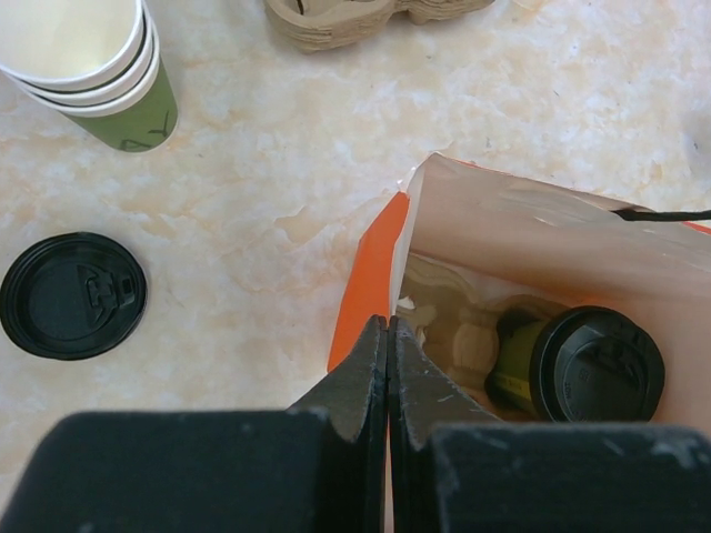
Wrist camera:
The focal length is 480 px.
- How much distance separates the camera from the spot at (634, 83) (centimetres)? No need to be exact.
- around 47 centimetres
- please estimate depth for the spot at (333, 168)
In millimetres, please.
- around 420 millimetres
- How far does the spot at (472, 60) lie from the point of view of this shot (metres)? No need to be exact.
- around 0.45 metres
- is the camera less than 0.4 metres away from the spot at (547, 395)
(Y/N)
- Y
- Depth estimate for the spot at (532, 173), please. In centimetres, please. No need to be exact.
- around 44 centimetres
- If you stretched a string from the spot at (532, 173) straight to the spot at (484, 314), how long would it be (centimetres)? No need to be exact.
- around 15 centimetres
